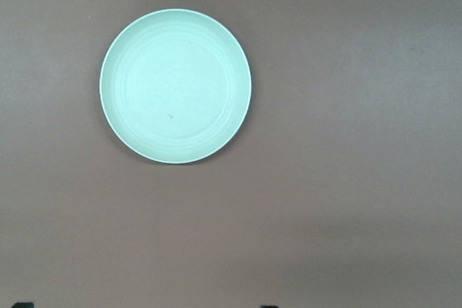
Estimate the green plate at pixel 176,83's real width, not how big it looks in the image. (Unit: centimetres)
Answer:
22.6 cm.
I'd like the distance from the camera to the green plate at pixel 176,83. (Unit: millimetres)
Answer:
579 mm.
